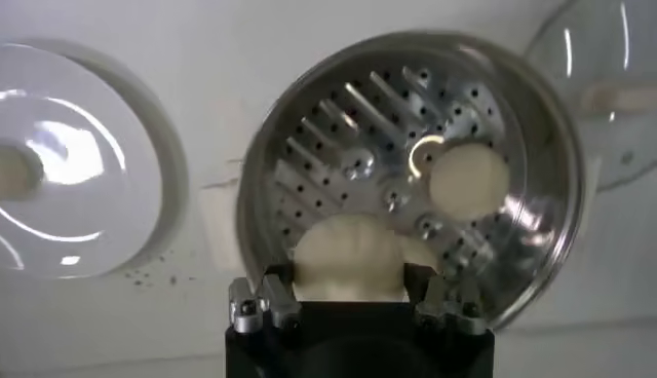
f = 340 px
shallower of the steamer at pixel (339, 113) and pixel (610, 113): the steamer at pixel (339, 113)
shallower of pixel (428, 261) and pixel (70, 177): pixel (428, 261)
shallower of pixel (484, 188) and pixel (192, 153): pixel (484, 188)
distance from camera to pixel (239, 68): 17 in
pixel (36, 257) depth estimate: 20 in
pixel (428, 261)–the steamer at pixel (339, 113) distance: 7 in
